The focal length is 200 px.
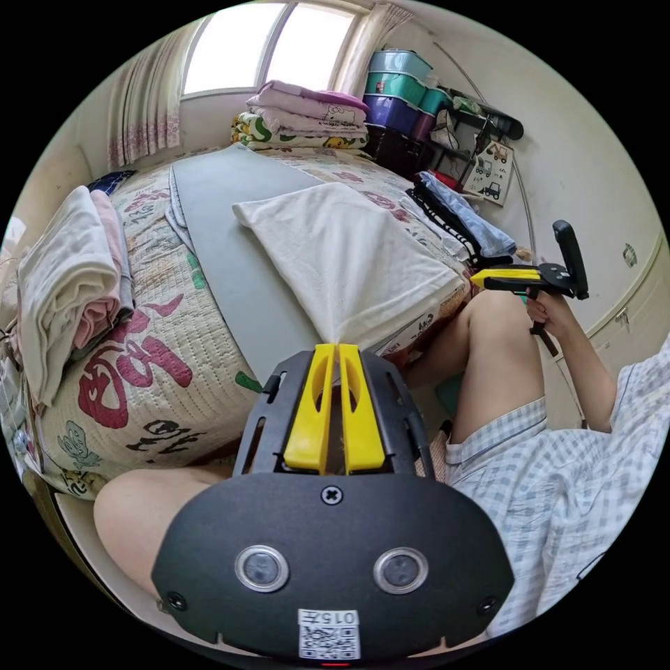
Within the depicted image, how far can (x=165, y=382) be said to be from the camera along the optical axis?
0.17 m

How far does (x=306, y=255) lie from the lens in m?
0.27

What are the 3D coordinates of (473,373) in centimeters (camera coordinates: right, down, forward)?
(28.7, 6.9, 35.1)

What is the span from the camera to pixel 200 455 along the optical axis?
26.9 cm

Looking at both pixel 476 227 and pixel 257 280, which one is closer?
pixel 257 280

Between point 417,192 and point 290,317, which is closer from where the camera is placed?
point 290,317

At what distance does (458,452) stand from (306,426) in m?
0.37

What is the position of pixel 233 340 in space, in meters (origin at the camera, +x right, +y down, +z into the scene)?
(-0.125, 0.000, 0.218)

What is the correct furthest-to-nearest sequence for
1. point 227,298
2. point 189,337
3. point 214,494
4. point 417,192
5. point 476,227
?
point 417,192
point 476,227
point 227,298
point 189,337
point 214,494

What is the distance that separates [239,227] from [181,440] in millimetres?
381

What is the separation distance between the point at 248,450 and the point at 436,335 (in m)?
0.58

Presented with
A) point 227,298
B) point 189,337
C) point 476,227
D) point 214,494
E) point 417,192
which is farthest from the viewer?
point 417,192

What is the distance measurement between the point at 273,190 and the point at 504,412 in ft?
2.47

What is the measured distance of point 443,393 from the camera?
2.530 feet

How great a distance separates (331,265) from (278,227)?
13.2cm

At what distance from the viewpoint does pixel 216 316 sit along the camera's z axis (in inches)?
8.86

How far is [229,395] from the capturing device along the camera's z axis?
21.4 cm

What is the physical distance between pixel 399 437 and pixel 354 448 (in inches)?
0.69

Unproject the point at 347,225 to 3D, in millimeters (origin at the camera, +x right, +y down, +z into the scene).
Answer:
(18, -200, 305)

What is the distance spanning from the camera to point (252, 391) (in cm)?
22.6

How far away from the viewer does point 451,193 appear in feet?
1.86

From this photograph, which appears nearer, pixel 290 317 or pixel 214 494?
pixel 214 494

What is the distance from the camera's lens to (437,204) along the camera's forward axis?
0.54 m
